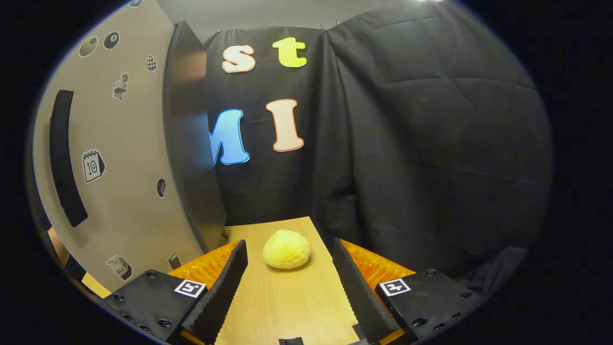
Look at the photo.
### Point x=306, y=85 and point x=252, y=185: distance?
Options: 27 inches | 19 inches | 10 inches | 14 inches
27 inches

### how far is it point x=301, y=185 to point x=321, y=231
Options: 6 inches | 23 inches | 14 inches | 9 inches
14 inches

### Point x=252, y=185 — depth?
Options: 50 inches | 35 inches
35 inches

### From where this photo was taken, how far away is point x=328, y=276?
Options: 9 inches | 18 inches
18 inches

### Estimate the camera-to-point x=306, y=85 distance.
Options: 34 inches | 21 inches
34 inches

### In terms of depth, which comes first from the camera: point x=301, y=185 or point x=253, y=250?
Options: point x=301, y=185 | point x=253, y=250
point x=253, y=250

